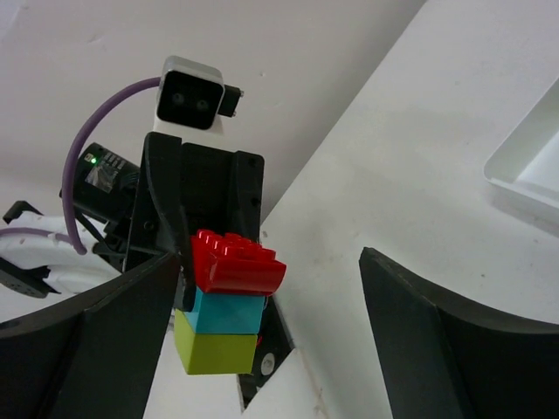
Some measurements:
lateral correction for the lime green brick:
Left
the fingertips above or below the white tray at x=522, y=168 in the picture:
Below
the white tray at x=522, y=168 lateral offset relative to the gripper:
Right: 22cm
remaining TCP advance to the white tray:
14cm
